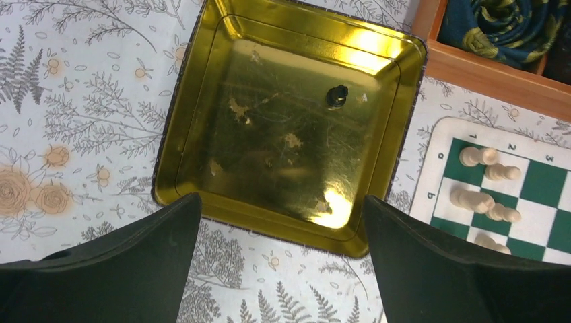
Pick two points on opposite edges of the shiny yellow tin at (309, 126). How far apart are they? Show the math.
Actual size ≈ 17.1 cm
Edge pixels: (176, 88), (399, 152)
Size in pixels = √((399 − 176)² + (152 − 88)²) = 232 px
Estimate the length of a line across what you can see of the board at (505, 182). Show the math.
Actual size ≈ 9.7 cm
Edge pixels: (490, 236), (519, 134)
Size in pixels = √((519 − 490)² + (236 − 134)²) = 106 px
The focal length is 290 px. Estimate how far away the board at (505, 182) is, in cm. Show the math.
Distance from the camera = focal length × actual size ÷ size in pixels = 290 × 9.7 ÷ 106 = 26.5 cm
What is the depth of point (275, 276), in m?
0.27
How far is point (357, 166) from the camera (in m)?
0.26
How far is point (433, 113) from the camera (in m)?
0.26
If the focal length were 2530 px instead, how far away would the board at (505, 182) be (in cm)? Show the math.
Distance from the camera = focal length × actual size ÷ size in pixels = 2530 × 9.7 ÷ 106 = 231.5 cm
